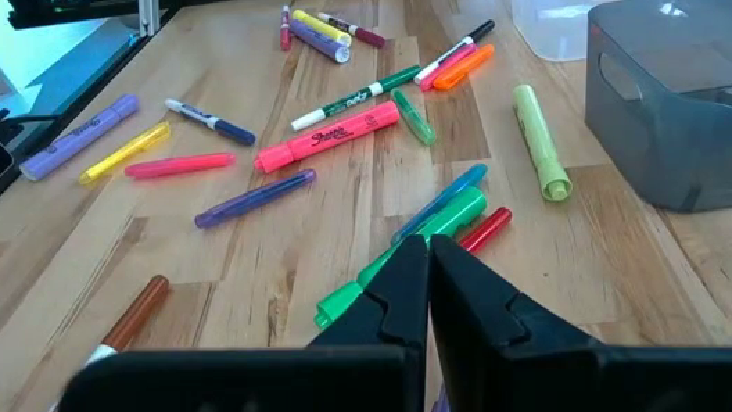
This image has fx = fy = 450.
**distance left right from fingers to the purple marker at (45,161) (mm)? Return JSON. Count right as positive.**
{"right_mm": -305}

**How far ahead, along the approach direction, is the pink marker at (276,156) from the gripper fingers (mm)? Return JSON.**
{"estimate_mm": 230}

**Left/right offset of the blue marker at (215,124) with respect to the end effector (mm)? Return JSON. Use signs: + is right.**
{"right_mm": -166}

